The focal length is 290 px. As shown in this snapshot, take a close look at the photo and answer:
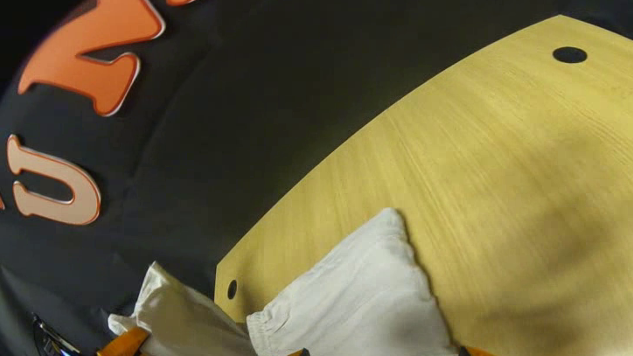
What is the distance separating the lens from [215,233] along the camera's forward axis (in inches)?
26.97

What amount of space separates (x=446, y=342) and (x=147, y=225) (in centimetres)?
68.6

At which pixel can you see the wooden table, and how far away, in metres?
(603, 202), 0.146 metres

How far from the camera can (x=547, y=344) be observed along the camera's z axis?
12.4cm

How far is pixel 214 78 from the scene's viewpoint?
1.336ft

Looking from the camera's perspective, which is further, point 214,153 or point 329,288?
point 214,153

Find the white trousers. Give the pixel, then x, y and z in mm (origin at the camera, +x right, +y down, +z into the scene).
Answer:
[367,316], at (47, 156, 245)

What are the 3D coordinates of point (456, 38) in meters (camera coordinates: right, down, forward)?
(0.218, -0.297, 0.393)

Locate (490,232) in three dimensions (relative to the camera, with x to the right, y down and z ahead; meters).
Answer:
(0.167, 0.054, 0.229)

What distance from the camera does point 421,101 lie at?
1.444 ft

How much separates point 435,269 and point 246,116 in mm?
404

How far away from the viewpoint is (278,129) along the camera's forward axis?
1.671ft

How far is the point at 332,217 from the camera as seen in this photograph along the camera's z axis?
46.5cm

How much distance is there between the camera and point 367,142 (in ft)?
1.635

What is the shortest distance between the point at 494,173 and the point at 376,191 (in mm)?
182

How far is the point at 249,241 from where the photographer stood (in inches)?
28.00

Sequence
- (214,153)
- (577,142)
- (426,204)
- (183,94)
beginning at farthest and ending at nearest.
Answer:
(214,153)
(183,94)
(426,204)
(577,142)

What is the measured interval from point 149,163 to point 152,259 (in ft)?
1.143

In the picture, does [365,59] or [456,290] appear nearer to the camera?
[456,290]
